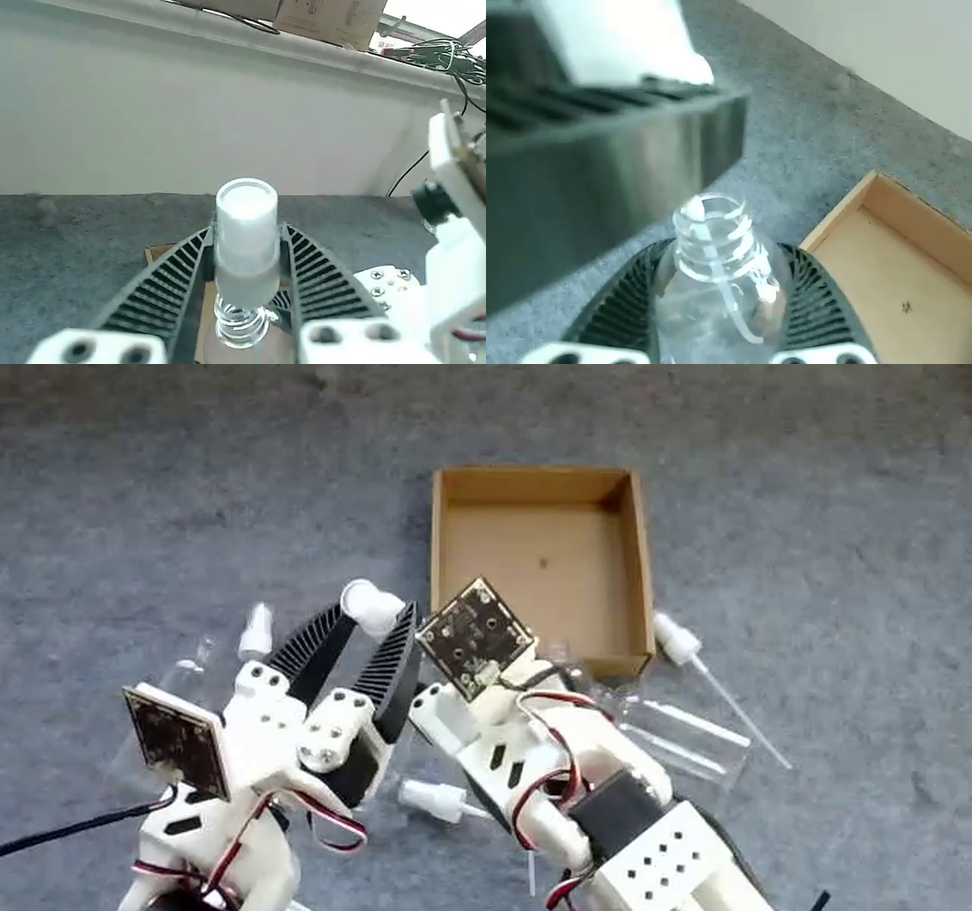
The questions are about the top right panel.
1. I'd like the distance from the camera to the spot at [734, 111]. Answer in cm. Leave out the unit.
7.6
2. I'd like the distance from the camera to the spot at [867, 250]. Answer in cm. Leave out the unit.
27.9
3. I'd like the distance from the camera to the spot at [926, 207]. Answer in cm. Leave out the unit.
26.9
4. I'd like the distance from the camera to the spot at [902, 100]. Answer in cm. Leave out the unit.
41.6
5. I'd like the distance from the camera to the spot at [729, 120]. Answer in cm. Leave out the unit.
7.6
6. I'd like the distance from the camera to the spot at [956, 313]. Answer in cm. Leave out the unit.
25.8
